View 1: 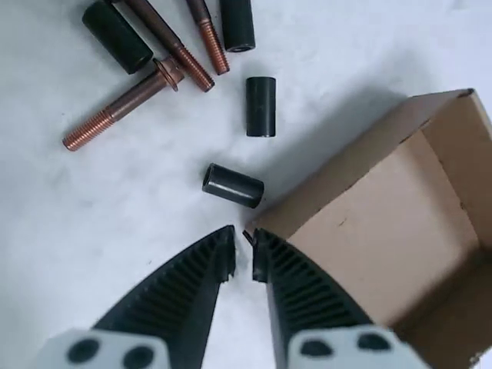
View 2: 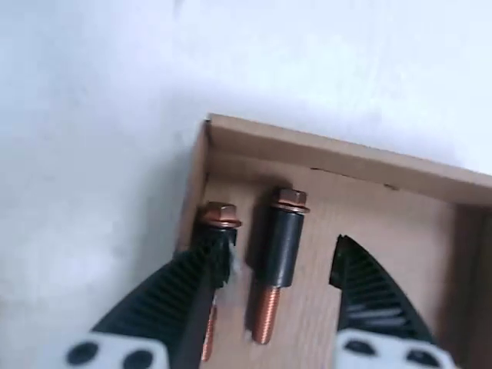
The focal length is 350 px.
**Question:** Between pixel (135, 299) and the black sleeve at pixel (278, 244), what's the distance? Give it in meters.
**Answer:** 0.078 metres

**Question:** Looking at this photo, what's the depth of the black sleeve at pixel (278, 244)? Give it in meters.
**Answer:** 0.158 metres

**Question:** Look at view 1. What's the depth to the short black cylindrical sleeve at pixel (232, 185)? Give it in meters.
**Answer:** 0.201 metres

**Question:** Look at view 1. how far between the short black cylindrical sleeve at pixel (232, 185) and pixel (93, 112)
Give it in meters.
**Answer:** 0.087 metres

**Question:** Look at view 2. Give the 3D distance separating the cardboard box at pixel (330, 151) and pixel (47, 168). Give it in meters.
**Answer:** 0.133 metres

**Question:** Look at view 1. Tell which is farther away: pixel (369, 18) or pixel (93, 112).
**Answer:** pixel (369, 18)

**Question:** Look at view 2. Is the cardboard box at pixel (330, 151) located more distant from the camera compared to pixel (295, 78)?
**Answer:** no

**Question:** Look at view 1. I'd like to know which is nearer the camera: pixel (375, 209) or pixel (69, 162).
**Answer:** pixel (69, 162)

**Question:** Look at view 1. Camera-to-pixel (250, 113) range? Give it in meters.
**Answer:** 0.206 metres

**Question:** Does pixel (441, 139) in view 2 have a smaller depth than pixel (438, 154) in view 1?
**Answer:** yes

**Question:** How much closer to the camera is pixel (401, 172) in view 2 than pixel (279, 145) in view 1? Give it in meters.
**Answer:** 0.087 metres

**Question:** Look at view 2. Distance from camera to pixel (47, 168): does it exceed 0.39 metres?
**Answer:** no

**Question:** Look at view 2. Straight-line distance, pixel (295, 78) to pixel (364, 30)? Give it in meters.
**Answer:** 0.044 metres

